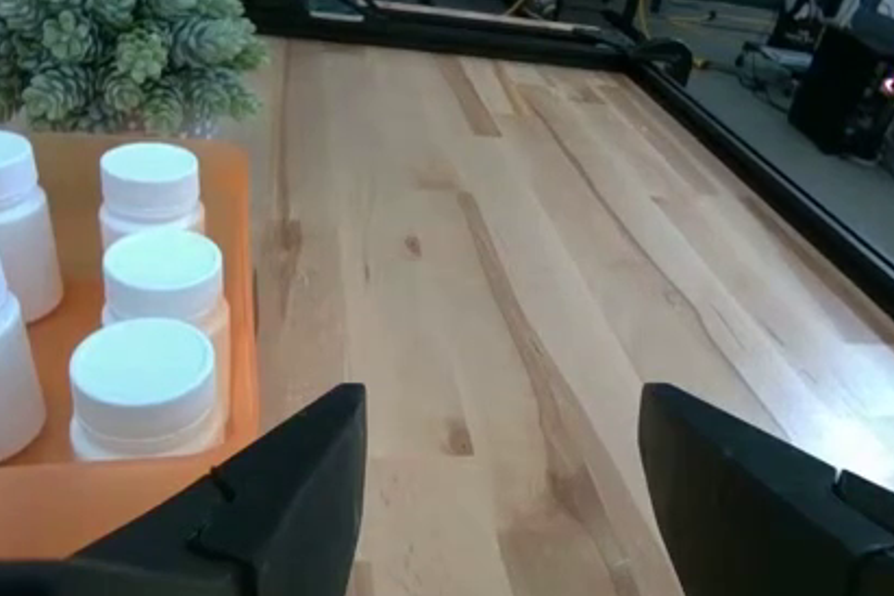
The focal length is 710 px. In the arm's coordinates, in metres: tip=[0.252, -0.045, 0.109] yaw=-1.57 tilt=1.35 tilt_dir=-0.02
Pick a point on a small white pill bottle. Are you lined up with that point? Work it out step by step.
Small white pill bottle: at (149, 170)
Where the gripper would land if lowered straight down: below the picture
Offset right in the picture ≈ -0.111 m
Offset up in the picture ≈ 0.140 m
Picture right, in the arm's axes = (cos(yaw), sin(yaw)) = (cos(-1.57), sin(-1.57)) = (0.001, -1.000)
Picture up, in the arm's axes = (-sin(yaw), cos(yaw)) = (1.000, 0.001)
Move = offset right * picture right + offset up * picture up = -0.111 * (0.001, -1.000) + 0.140 * (1.000, 0.001) = (0.140, 0.111) m
Goal = tip + move = (0.252, -0.045) + (0.140, 0.111) = (0.392, 0.066) m
Distance to move = sqrt(0.140^2 + 0.111^2) = 0.179 m
Lined up (within 0.02 m)? 0.179 >= 0.02, so no
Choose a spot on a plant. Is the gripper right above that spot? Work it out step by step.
Plant: at (96, 40)
Where the gripper would land if lowered straight down: below the picture
Offset right in the picture ≈ -0.170 m
Offset up in the picture ≈ 0.243 m
Picture right, in the arm's axes = (cos(yaw), sin(yaw)) = (cos(-1.57), sin(-1.57)) = (0.001, -1.000)
Picture up, in the arm's axes = (-sin(yaw), cos(yaw)) = (1.000, 0.001)
Move = offset right * picture right + offset up * picture up = -0.170 * (0.001, -1.000) + 0.243 * (1.000, 0.001) = (0.243, 0.170) m
Goal = tip + move = (0.252, -0.045) + (0.243, 0.170) = (0.495, 0.125) m
Distance to move = sqrt(0.243^2 + 0.170^2) = 0.297 m
Lined up (within 0.02 m)? 0.297 >= 0.02, so no
